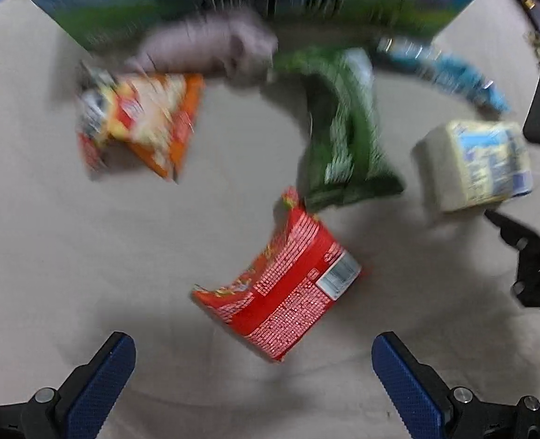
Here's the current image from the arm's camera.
Query: How far is point <35, 247> away from point <227, 149>? Measure in m.
Result: 0.193 meters
Query: Distance of point <195, 231> relative to point <39, 157>? Measure in m.
Result: About 0.171 meters apart.
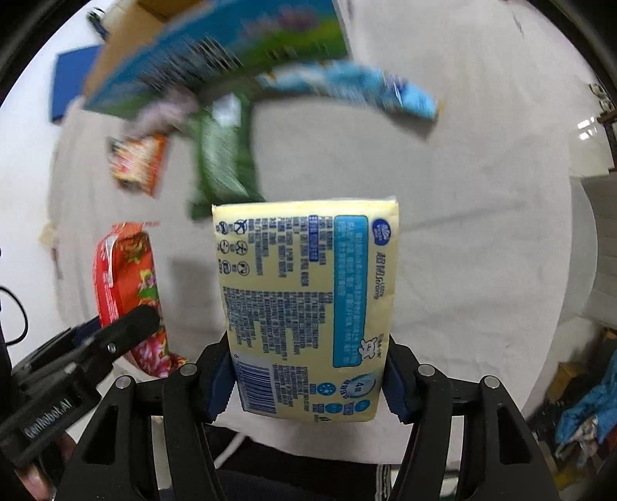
Query: How far is point <322, 149> away from point <297, 347>? Measure in m.
Result: 0.132 meters
Query: Distance of point <477, 342> relative to point <410, 267>? Measure in m.
Result: About 0.082 meters apart.
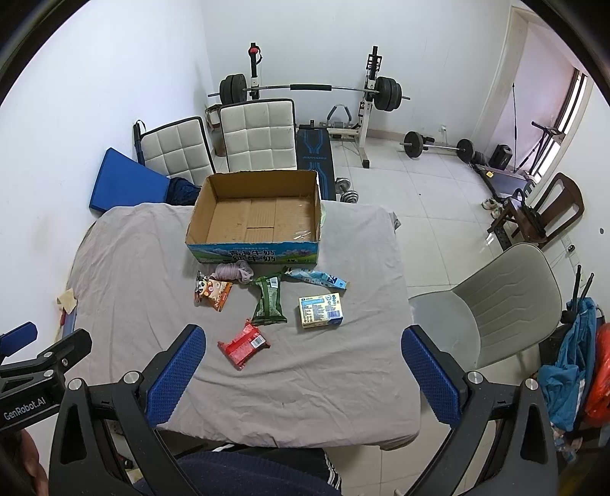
Query: How far is point <479, 166> away from point <267, 300>? Measure in m.
Result: 2.322 meters
Query: Distance of point <270, 410> relative to point <496, 232>? Measure in m.
Result: About 1.814 meters apart.
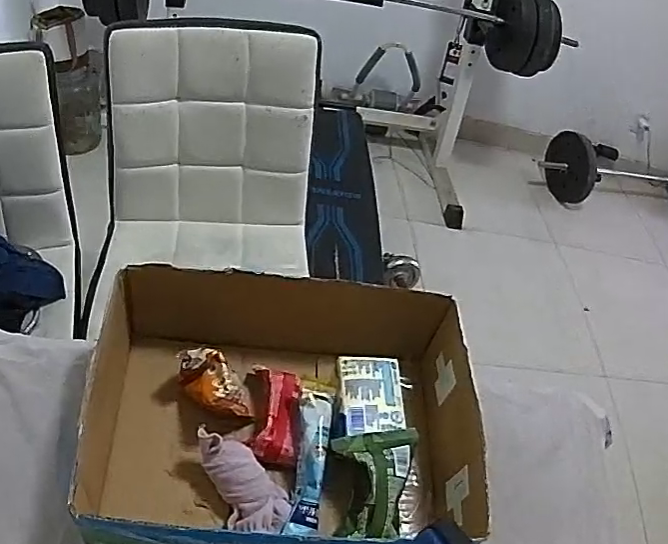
Query: How far is point <432, 61> away from point <179, 109>? Measure in m.
Result: 1.113 meters
Query: Distance of point <450, 445> relative to point <2, 387>? Measure in m.
Result: About 0.374 meters apart.
